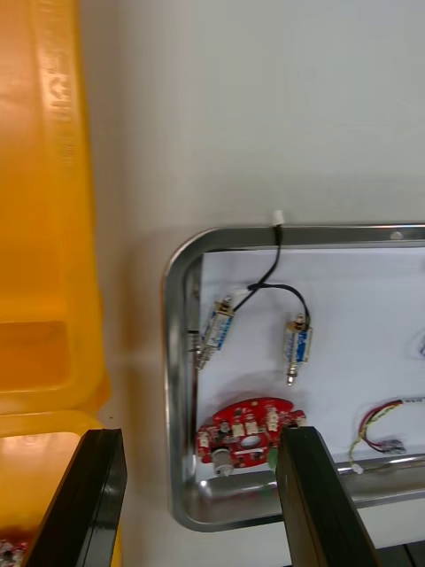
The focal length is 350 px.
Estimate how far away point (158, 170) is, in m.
0.213
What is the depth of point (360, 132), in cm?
22.7
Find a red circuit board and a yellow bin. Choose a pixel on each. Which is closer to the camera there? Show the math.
Red circuit board: at (248, 431), depth ~ 27.4 cm
Yellow bin: at (50, 317), depth ~ 23.0 cm
Comparison: 23.0 < 27.4
Answer: yellow bin
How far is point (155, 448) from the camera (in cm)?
28.5
